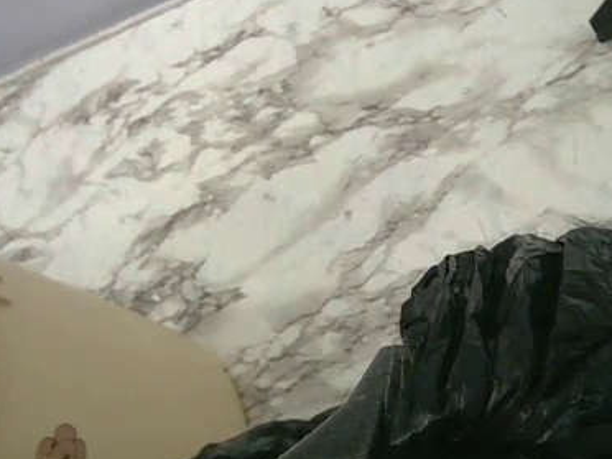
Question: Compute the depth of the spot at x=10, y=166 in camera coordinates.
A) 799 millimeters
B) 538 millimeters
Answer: A

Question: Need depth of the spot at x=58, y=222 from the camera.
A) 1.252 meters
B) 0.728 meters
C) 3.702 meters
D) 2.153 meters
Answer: B

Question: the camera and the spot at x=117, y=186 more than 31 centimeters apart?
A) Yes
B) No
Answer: A

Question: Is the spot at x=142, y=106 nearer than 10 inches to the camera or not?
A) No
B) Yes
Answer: A

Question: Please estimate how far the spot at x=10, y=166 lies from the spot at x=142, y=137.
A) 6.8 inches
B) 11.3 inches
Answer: A

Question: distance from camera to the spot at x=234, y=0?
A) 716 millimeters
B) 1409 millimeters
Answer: A

